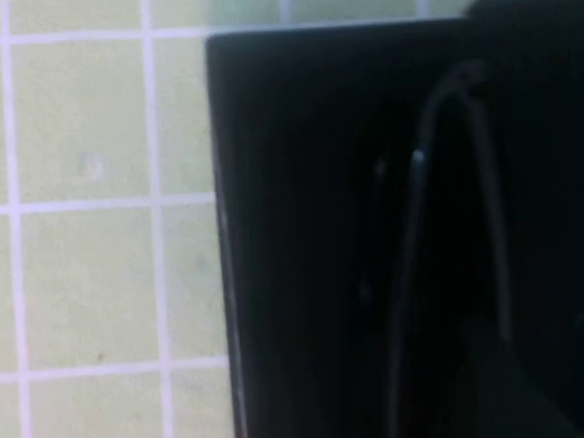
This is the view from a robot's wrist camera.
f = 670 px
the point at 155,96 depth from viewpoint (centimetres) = 19.0
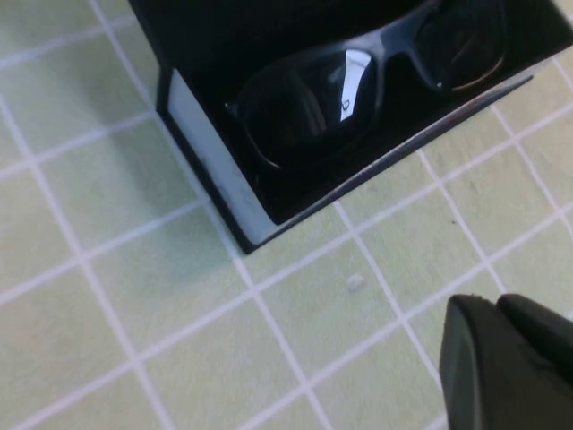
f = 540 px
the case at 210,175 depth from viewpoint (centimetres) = 19.3
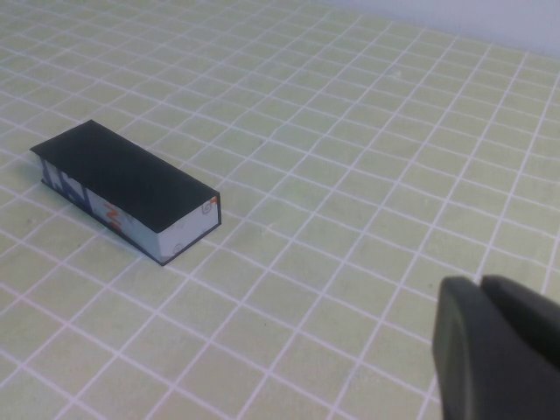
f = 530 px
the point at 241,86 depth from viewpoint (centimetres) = 69.4
